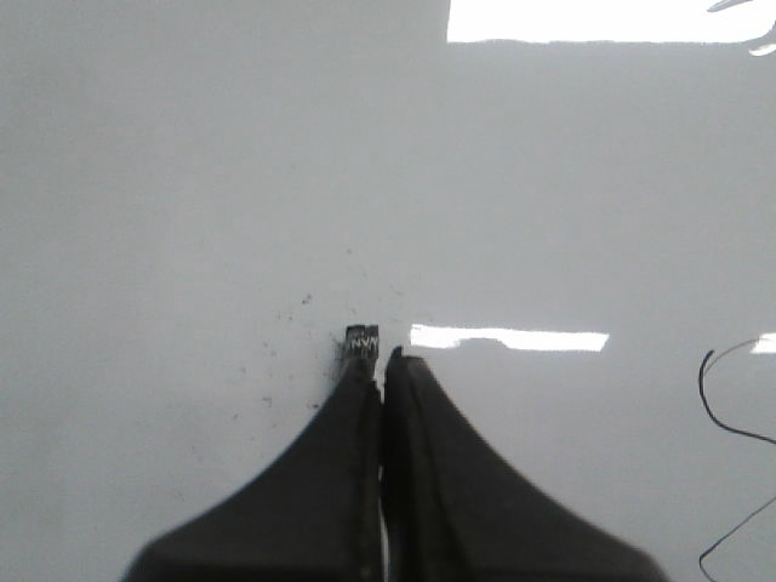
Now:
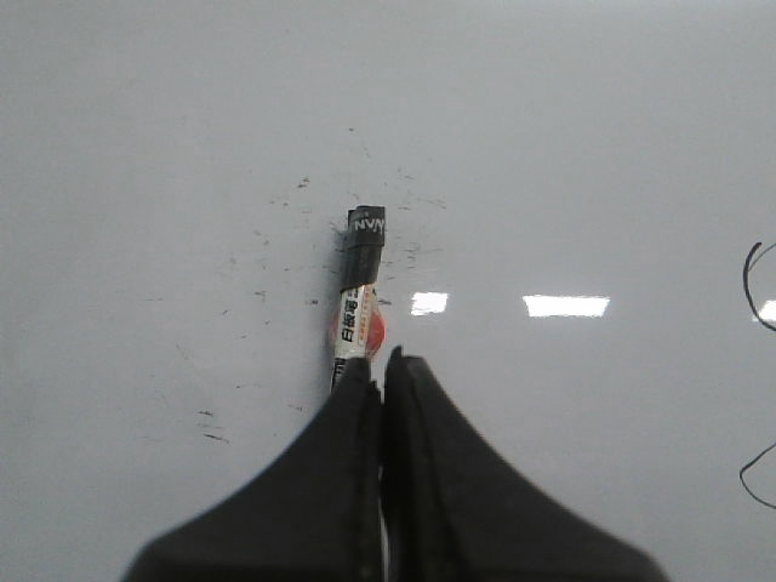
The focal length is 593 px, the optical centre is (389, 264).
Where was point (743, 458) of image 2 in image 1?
[703, 544]
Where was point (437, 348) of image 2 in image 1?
hidden
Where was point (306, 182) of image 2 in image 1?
[309, 299]
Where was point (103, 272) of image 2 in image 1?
[129, 382]
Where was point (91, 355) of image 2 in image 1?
[117, 458]
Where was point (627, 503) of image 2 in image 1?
out of view
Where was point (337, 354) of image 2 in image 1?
hidden
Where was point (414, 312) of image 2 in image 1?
hidden
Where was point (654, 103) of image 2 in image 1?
[615, 225]
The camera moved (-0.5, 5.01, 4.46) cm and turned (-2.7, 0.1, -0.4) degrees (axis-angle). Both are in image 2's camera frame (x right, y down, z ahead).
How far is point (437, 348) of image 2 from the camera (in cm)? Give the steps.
In image 1: hidden, so can't triangulate
Depth ~ 32.9 cm
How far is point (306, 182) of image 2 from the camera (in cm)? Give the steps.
In image 1: (309, 299)
Lens distortion: small
Without the rotation = (309, 299) rotated by (2.7, -0.1, 0.4) degrees = (308, 270)
Disparity in y = 270 - 182 = 88 px
Pixels from centre = 270 - 264 = 6 px
Depth = (focal length * move down - pixels from centre * move ahead) / disparity = (593 * 5.01 - 6 * 4.46) / 88 = (2970.93 - 26.76) / 88 = 2944.17 / 88 = 33.5 cm
